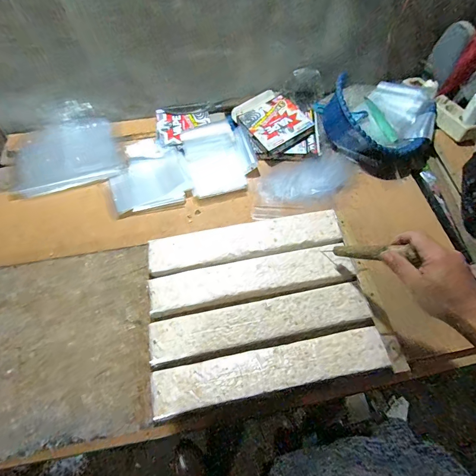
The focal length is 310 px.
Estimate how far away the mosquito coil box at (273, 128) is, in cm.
79.1
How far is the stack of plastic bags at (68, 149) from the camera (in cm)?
77.8
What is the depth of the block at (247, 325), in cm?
54.0
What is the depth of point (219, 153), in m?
0.733
